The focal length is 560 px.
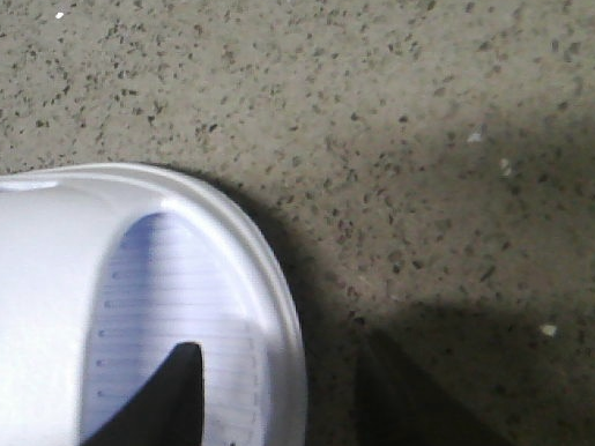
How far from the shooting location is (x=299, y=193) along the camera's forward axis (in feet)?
0.544

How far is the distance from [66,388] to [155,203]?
5.1cm

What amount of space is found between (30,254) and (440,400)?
0.105 m

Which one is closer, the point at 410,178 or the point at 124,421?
the point at 124,421

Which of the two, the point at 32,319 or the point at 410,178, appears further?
the point at 410,178

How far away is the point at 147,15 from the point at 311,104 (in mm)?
70

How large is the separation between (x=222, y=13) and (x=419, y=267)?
0.104 meters

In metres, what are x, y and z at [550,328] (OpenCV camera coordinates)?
(0.061, 0.026, 0.140)

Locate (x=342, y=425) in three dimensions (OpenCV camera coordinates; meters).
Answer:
(0.012, 0.054, 0.150)

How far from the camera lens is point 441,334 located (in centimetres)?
14.7

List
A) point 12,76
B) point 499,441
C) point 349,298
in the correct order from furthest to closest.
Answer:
1. point 12,76
2. point 349,298
3. point 499,441

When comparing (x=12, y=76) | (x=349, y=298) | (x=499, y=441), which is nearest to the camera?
(x=499, y=441)

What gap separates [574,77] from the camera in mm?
149

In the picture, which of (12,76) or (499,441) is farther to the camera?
(12,76)

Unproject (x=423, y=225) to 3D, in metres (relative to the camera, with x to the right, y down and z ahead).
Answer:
(0.034, 0.001, 0.154)

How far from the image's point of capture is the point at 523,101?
0.498 ft

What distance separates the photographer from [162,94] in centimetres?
18.6

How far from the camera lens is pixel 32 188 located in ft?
0.530

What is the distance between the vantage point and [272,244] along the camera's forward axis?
0.542 feet

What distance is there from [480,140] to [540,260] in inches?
1.37

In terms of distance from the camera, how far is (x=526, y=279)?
144 millimetres

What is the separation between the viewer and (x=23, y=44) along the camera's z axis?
208 millimetres
